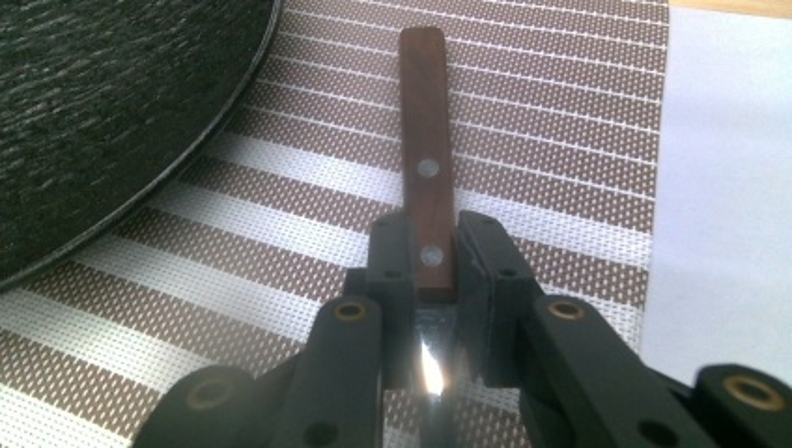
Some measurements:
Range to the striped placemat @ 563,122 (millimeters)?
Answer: Estimated at 127 millimeters.
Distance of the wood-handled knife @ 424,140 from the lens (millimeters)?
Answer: The camera is 103 millimeters from the wood-handled knife @ 424,140.
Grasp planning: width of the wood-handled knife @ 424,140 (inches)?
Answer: Just about 0.5 inches.
